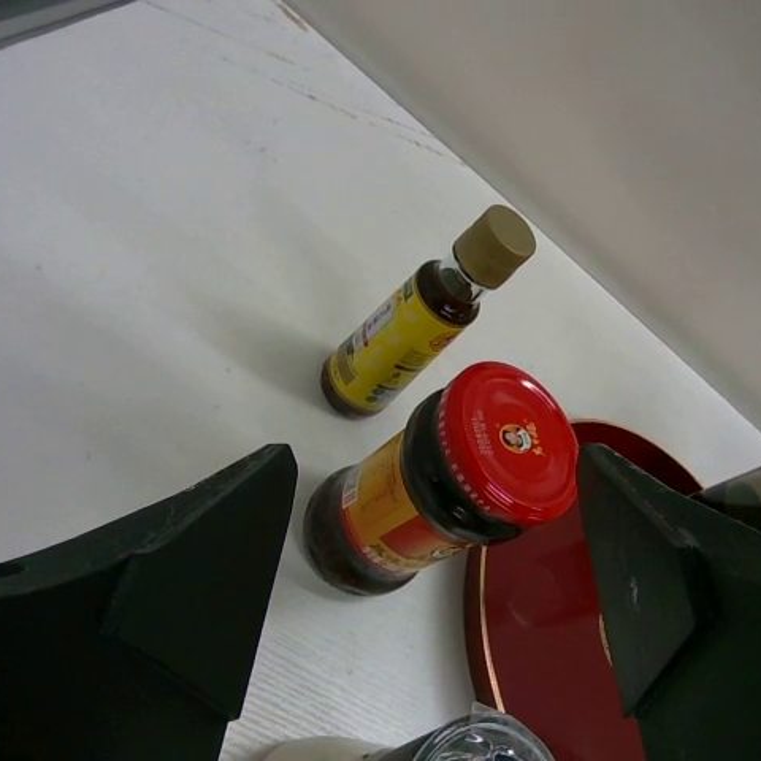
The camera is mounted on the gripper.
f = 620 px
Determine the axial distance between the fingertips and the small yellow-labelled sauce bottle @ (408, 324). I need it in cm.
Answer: 13.2
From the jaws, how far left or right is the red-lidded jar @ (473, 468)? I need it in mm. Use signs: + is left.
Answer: -12
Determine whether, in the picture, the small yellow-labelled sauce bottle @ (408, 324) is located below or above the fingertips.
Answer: Above.
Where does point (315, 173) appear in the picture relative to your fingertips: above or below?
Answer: Above.
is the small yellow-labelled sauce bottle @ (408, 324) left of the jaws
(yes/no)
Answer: Yes.
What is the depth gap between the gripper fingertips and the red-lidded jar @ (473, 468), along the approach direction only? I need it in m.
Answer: 0.033
